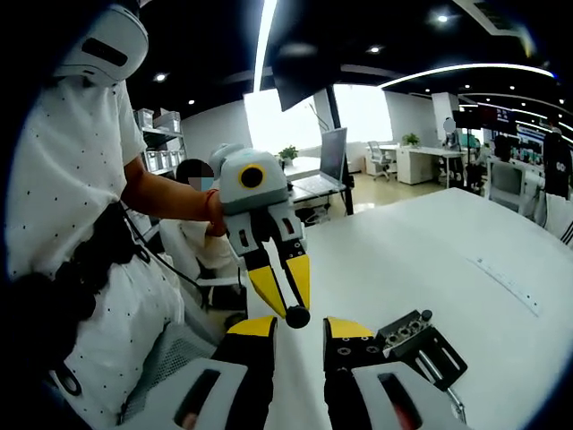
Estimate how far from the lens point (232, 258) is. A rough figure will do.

37 inches.

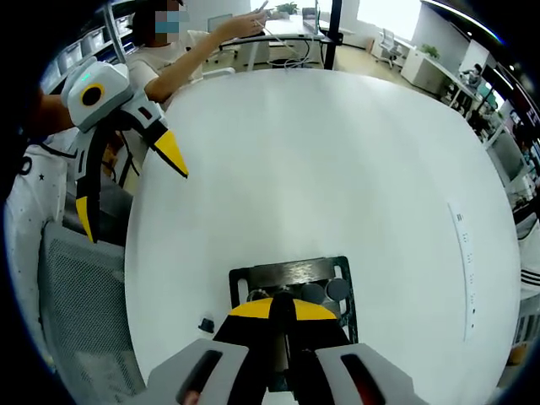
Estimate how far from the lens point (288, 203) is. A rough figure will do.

9 inches.

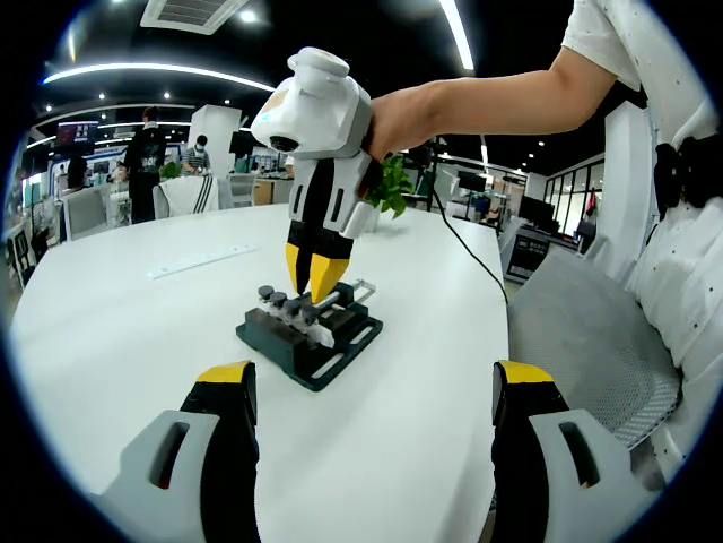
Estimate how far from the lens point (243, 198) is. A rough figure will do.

110 inches.

